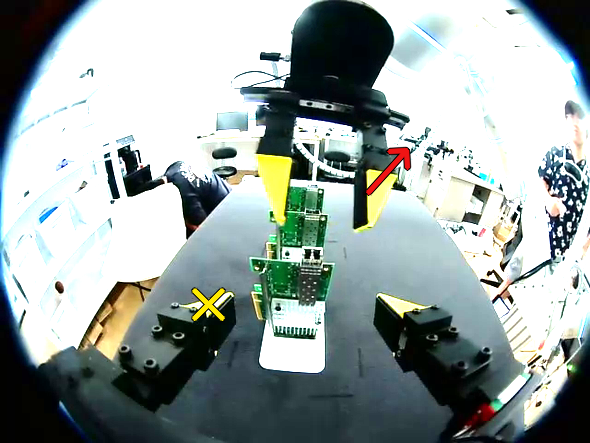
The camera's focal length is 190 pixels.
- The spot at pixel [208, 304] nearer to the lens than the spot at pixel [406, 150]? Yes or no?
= Yes.
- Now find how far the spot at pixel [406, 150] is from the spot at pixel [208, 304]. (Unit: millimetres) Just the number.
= 2698
